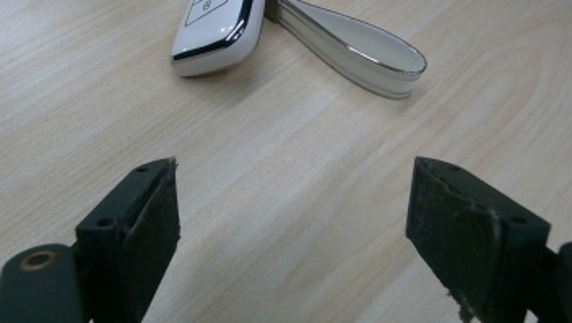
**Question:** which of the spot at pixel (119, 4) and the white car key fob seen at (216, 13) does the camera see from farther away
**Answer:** The spot at pixel (119, 4).

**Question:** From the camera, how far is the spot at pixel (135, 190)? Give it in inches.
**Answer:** Around 3.0 in.

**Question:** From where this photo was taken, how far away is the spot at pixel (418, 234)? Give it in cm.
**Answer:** Around 9.4 cm.

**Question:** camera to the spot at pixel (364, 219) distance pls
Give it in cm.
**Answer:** Around 13.4 cm.

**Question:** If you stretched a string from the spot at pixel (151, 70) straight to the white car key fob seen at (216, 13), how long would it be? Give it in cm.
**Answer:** Around 4.0 cm.

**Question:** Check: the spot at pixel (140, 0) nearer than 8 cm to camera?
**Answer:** Nope.

